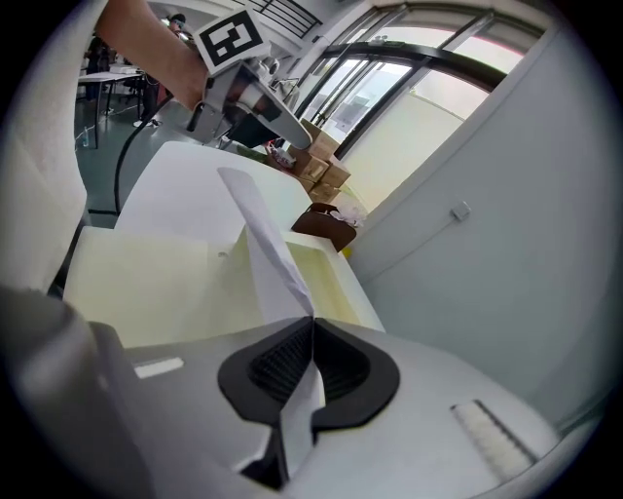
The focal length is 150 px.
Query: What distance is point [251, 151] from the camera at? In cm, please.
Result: About 85.9 centimeters.
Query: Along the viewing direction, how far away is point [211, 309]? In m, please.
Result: About 0.181 meters.
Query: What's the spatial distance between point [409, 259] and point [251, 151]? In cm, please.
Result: About 124.2 centimeters.
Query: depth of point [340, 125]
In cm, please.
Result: About 151.3 centimeters.
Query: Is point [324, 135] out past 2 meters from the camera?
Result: No.
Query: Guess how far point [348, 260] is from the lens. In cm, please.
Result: About 109.8 centimeters.
